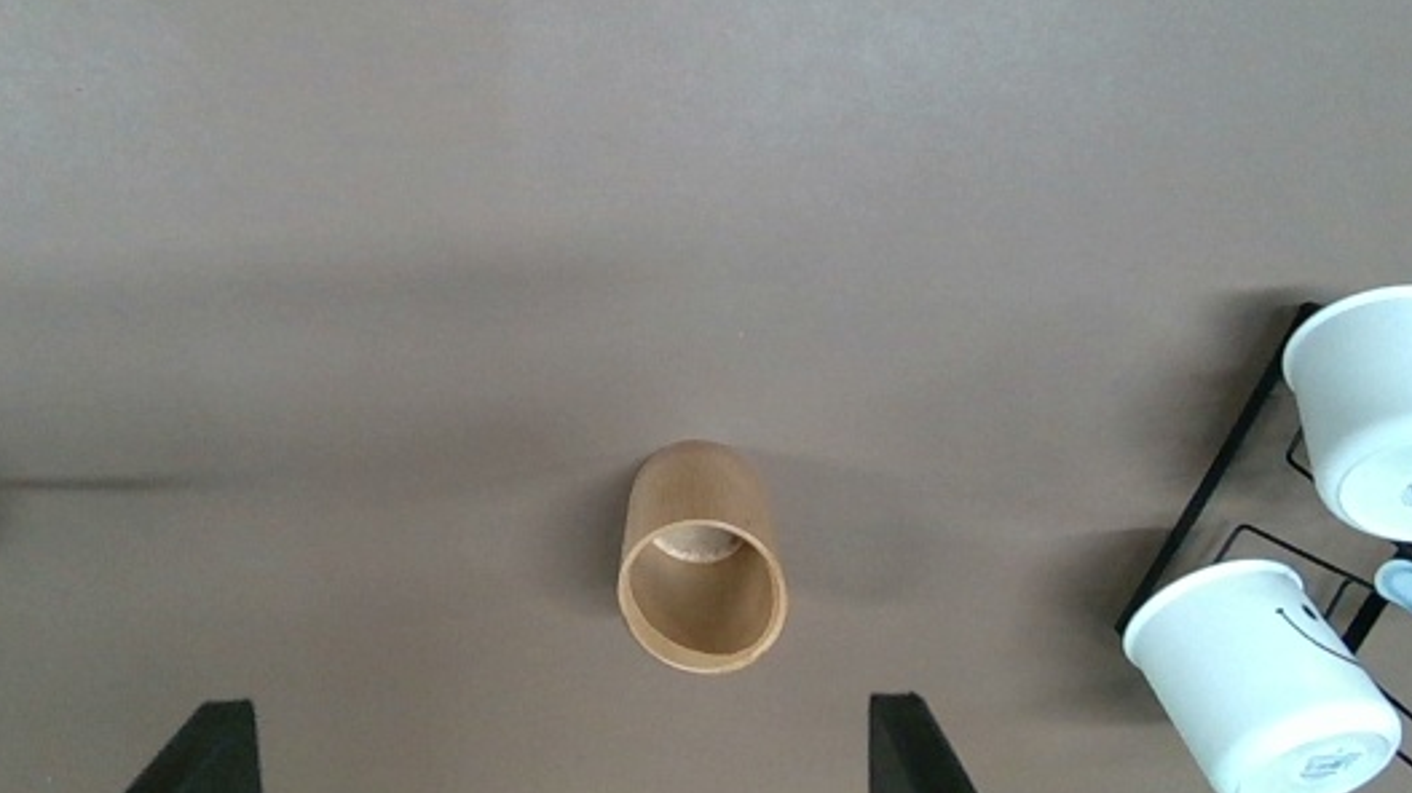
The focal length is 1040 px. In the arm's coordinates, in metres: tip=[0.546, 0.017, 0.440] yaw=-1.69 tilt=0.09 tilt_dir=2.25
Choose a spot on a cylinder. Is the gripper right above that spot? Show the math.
Cylinder: at (703, 596)
Where the gripper would land: (660, 294)
Error right in the picture ~ 0.024 m
Error up in the picture ~ -0.162 m
Picture right, in the arm's axes = (cos(yaw), sin(yaw)) = (cos(-1.69), sin(-1.69)) = (-0.119, -0.993)
Picture up, in the arm's axes = (-sin(yaw), cos(yaw)) = (0.993, -0.119)
Move = error right * picture right + error up * picture up = 0.024 * (-0.119, -0.993) + (-0.162) * (0.993, -0.119) = (-0.164, -0.005) m
New position = tip + move = (0.546, 0.017) + (-0.164, -0.005) = (0.382, 0.012) m
Distance to move = sqrt((-0.164)**2 + (-0.005)**2) = 0.164 m
Lined up (within 0.02 m)? 0.164 >= 0.02, so no
